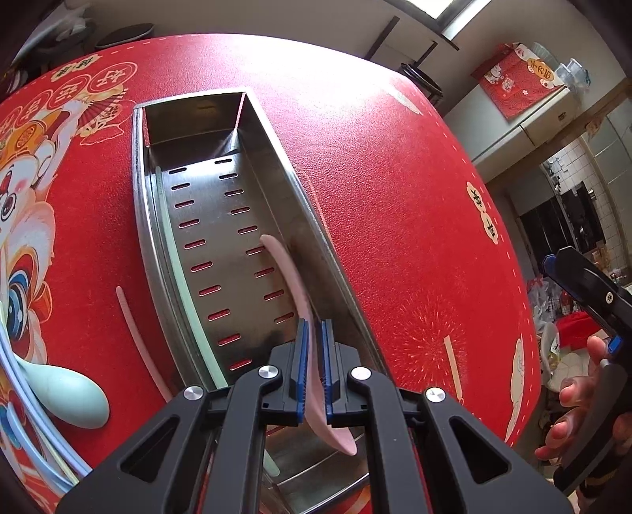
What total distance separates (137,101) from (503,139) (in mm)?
1726

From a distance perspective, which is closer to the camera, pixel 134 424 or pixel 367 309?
pixel 134 424

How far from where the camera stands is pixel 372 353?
0.122 meters

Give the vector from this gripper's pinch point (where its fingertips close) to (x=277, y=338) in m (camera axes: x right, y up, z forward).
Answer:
(-0.022, -0.011, 0.014)

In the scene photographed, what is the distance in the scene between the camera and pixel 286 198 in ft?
0.478

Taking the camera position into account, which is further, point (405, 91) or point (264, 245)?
point (405, 91)

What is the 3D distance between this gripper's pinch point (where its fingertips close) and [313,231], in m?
0.052

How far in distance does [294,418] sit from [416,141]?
0.370 meters

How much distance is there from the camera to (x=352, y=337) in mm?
130

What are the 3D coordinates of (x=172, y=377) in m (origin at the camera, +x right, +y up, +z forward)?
(-0.081, -0.066, 0.112)

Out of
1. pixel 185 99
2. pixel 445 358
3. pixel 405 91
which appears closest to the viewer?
pixel 185 99

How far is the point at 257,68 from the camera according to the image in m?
0.236

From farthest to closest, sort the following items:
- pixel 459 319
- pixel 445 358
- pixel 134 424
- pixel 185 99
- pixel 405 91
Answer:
pixel 405 91, pixel 459 319, pixel 445 358, pixel 185 99, pixel 134 424

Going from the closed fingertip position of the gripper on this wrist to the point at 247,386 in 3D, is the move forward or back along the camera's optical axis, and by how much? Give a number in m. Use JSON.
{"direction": "back", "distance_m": 0.060}

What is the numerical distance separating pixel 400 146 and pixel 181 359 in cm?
32.3

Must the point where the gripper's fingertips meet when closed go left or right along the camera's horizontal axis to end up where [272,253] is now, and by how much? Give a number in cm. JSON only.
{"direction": "left", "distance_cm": 2.7}

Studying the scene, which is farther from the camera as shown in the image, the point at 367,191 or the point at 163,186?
the point at 367,191

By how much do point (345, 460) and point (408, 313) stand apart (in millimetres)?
128

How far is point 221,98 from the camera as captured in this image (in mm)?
148

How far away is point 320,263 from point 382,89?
15.35 inches

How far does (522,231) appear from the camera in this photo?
2329 mm

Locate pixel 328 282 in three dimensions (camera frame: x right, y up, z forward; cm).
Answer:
(0.8, -1.1, 13.6)

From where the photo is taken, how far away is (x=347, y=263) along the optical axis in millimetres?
184

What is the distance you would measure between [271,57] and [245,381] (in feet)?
1.282

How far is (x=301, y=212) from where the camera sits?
13.7 cm

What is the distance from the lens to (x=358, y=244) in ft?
0.638

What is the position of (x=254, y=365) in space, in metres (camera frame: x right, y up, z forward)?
(-0.035, -0.061, 0.133)
